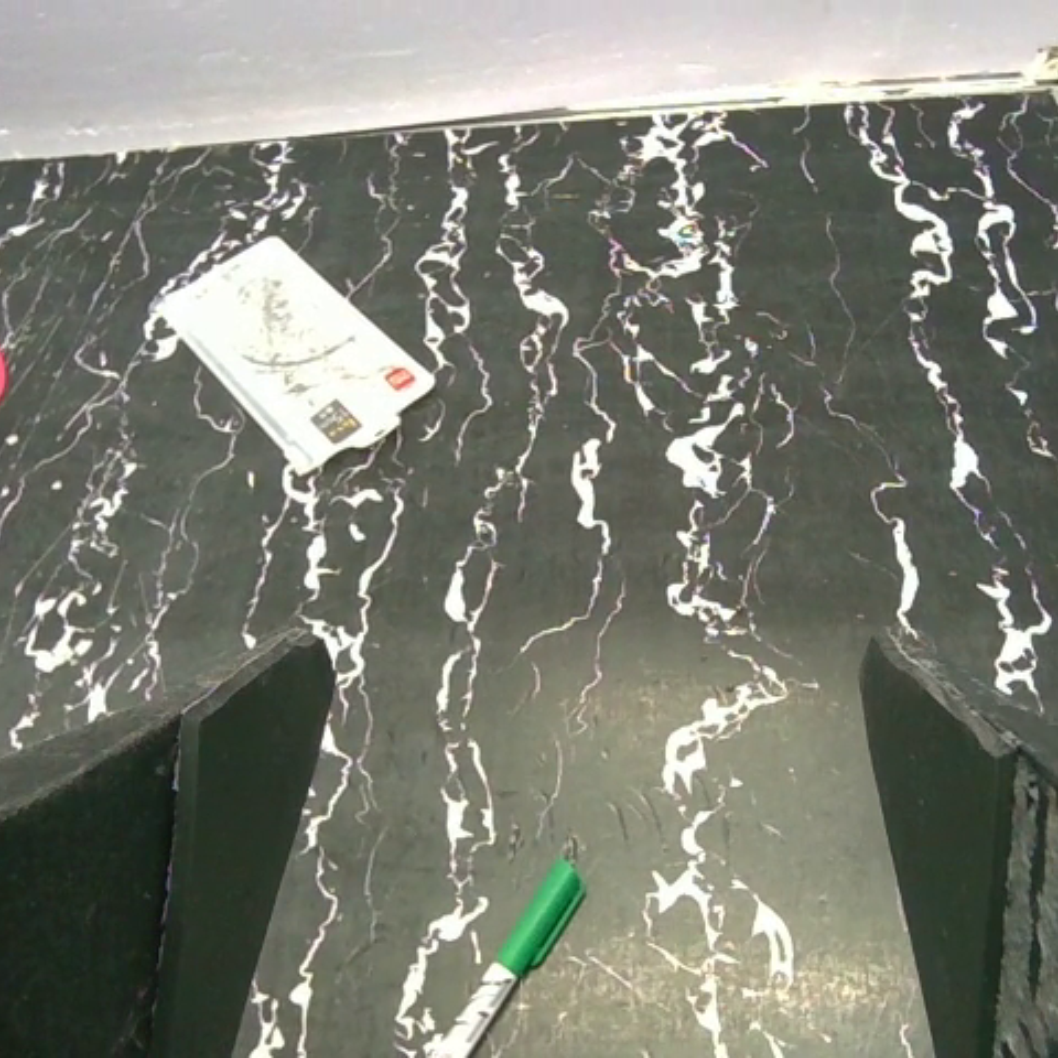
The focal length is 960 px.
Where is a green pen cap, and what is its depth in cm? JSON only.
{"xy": [525, 948], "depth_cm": 33.3}
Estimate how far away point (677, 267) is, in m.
0.54
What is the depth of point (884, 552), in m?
0.42
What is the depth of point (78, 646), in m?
0.42
